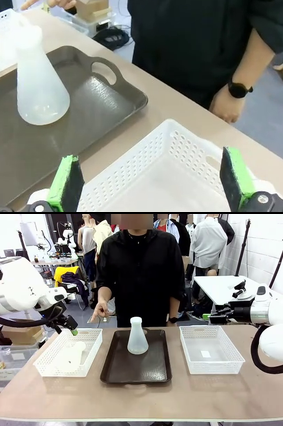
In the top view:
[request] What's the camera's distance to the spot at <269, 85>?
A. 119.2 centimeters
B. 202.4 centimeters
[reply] B
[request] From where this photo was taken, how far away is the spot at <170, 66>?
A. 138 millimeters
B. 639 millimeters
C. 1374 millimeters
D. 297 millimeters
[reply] B
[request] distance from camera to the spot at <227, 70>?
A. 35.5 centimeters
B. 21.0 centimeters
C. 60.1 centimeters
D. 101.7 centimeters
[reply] C
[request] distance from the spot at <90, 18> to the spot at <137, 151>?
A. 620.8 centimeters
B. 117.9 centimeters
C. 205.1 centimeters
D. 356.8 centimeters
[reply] C
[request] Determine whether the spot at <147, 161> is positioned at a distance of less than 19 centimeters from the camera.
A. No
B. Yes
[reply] A
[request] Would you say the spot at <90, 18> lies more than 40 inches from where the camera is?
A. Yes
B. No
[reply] A
